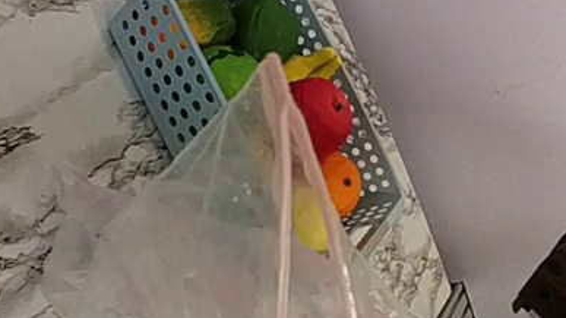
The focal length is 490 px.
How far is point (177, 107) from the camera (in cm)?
37.4
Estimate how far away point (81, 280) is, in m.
0.307
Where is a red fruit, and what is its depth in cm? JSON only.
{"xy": [323, 103], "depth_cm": 42.6}
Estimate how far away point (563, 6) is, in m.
0.604
